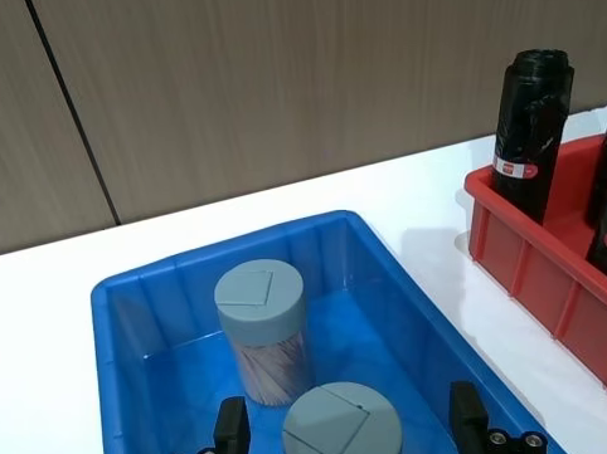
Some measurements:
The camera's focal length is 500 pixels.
The blue box at 163,307 is how far from the camera?
The estimated depth of the blue box at 163,307 from the camera is 32.9 cm.
The surface at 286,367 is how far from the camera?
The estimated depth of the surface at 286,367 from the camera is 28.4 cm.
The surface at 77,250 is how far from the camera?
The estimated depth of the surface at 77,250 from the camera is 46.4 cm.
The cotton swabs at 341,440 is how far from the camera?
The estimated depth of the cotton swabs at 341,440 from the camera is 19.3 cm.
